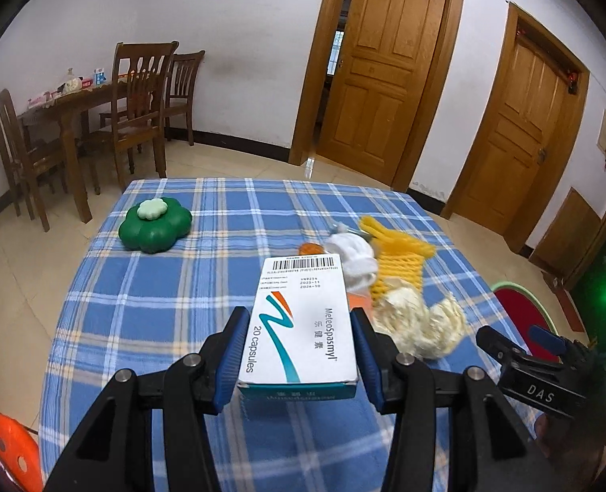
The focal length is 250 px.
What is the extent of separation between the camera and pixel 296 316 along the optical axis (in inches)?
4.29

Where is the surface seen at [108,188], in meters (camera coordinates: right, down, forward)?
(-1.382, -0.418, 1.312)

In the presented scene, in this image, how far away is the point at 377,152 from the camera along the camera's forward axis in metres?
1.97

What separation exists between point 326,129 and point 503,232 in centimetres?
205.4

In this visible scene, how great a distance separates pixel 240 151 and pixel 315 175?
74.5 cm

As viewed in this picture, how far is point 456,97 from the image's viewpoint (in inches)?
49.33

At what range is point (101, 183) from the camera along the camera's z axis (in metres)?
1.34

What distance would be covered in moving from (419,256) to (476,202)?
219.7 cm

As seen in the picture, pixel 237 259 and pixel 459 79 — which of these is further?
pixel 459 79

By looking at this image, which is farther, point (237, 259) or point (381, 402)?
point (237, 259)

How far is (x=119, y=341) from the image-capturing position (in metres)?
0.16

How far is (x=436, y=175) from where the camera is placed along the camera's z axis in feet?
5.45

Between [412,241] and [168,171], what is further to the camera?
[168,171]

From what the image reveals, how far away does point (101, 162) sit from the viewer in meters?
1.60

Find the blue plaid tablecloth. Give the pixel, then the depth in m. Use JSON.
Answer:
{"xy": [165, 297], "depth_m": 0.207}

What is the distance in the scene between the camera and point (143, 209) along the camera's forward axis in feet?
0.80

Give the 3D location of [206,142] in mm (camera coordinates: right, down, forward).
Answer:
(-910, -990, 2068)

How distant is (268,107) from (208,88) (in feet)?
2.04
